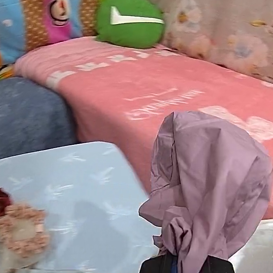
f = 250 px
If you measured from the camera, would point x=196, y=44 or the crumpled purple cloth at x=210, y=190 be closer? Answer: crumpled purple cloth at x=210, y=190
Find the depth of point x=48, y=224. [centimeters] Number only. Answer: 36.7
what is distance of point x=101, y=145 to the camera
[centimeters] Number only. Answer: 56.5
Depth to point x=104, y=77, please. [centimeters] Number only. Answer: 79.8
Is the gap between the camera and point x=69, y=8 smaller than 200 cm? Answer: yes
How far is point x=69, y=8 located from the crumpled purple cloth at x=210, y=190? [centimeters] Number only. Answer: 117.3
